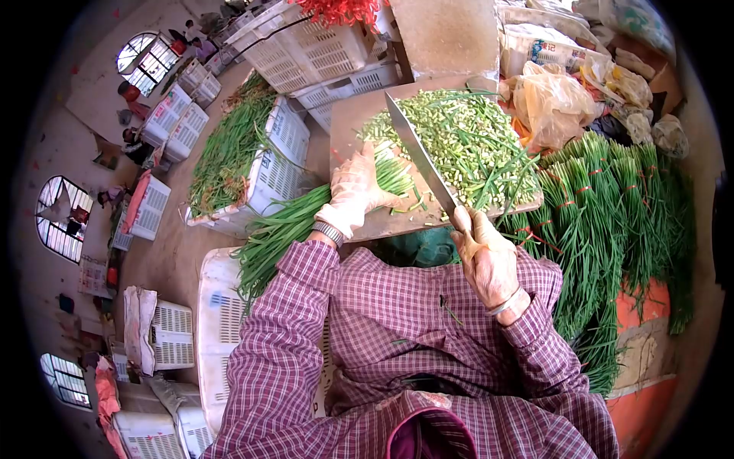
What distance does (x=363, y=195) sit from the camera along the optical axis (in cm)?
34.6

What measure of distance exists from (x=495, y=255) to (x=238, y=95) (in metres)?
1.508

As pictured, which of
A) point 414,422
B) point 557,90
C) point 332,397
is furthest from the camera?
point 557,90

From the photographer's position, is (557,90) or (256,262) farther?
(557,90)

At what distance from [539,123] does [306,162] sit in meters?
1.073

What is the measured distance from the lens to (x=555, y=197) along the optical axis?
53.2 centimetres

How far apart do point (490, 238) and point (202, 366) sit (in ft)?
2.811

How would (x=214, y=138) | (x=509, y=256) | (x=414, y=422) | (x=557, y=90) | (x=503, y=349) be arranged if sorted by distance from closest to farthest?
1. (x=414, y=422)
2. (x=509, y=256)
3. (x=503, y=349)
4. (x=557, y=90)
5. (x=214, y=138)

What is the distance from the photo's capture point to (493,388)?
0.935 feet

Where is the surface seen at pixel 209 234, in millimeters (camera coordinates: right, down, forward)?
(-1016, 20, 1205)

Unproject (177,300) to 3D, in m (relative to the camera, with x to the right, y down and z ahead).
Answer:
(-1.363, 0.481, 1.153)

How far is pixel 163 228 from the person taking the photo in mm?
1573

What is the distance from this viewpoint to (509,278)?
0.819 feet

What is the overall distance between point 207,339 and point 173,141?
7.232 ft

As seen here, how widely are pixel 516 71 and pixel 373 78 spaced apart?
0.776 m

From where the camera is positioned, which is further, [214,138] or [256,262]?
[214,138]

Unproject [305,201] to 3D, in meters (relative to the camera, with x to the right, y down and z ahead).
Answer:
(-0.125, -0.054, 0.416)

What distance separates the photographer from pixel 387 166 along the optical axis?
37.8 centimetres

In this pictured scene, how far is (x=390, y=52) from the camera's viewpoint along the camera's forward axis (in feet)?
2.351

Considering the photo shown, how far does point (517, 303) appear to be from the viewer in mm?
241

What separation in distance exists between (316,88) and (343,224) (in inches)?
29.86

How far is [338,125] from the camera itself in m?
0.575

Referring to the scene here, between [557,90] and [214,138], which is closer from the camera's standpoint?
[557,90]
